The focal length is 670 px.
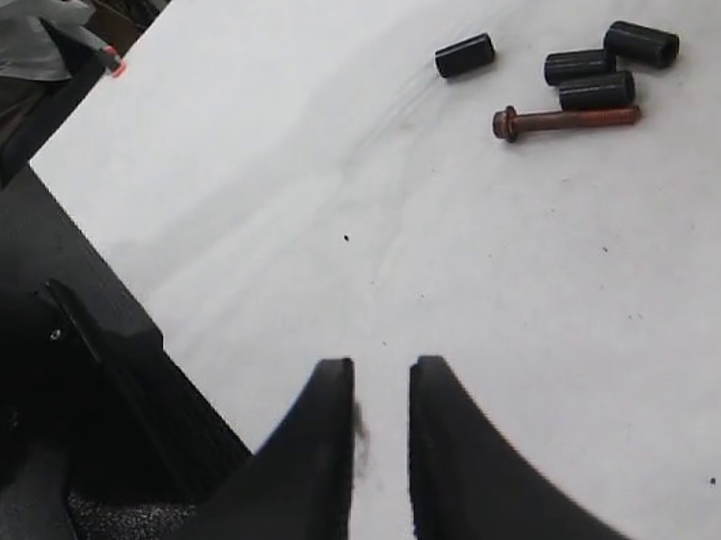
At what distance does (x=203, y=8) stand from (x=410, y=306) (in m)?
0.443

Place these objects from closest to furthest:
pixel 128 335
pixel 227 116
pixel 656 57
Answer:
pixel 656 57 < pixel 128 335 < pixel 227 116

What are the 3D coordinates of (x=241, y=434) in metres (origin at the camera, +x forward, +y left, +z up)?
(0.360, 0.062, -0.086)

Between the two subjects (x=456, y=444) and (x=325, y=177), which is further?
(x=325, y=177)

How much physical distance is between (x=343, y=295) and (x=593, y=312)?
13.7 centimetres

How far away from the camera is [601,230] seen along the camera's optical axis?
0.993 ft

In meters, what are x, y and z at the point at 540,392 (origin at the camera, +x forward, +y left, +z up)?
(0.282, -0.076, -0.051)

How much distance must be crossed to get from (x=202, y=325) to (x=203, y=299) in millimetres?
19

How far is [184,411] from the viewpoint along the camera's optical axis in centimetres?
38.6

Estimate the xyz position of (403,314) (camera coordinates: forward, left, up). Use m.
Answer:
(0.340, -0.022, -0.023)

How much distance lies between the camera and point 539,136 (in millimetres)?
348

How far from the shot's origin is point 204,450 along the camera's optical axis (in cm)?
36.5

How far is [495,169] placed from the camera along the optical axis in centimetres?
35.3

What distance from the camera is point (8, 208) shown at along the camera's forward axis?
641mm

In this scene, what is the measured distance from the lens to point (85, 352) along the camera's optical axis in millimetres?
453

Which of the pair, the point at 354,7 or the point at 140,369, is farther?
the point at 354,7

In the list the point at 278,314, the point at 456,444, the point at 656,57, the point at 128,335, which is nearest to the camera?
the point at 456,444

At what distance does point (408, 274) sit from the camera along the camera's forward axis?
0.350m

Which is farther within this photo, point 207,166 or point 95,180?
point 95,180

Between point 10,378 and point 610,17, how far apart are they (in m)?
0.428

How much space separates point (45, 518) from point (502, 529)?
0.392m

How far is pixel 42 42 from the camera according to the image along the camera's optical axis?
1.324 meters

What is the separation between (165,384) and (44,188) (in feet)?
1.024
